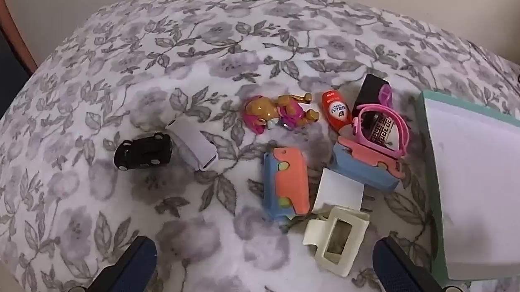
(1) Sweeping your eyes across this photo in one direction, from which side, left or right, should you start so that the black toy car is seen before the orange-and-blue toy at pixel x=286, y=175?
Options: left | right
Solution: left
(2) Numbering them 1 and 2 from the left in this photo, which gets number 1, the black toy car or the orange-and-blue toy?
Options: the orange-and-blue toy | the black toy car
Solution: the black toy car
